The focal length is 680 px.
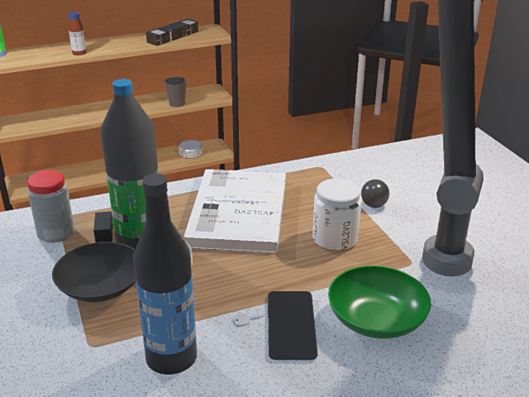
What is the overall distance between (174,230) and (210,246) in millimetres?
348

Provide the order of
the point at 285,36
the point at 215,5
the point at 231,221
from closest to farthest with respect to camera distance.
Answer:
the point at 231,221, the point at 215,5, the point at 285,36

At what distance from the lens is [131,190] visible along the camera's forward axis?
1.14 m

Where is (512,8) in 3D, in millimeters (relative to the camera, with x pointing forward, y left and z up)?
(1461, -531, 407)

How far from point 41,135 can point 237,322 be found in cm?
130.7

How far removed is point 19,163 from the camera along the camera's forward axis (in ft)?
9.44

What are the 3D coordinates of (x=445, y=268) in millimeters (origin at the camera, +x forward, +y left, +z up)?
(1153, -306, -118)

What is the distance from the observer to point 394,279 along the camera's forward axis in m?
1.11

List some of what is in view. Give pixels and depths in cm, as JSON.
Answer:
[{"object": "bowl", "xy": [95, 271], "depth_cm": 116.5}, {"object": "book", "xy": [237, 211], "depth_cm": 129.0}]

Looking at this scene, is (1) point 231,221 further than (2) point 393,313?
Yes

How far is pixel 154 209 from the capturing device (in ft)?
2.79

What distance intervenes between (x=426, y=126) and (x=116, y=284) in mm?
2329

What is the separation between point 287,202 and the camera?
136.3cm

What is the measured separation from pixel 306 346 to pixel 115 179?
1.370 feet

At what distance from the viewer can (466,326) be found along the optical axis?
106.0cm

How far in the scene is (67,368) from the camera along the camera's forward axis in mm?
982

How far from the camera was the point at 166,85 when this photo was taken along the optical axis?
7.349ft

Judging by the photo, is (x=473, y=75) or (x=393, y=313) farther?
(x=393, y=313)
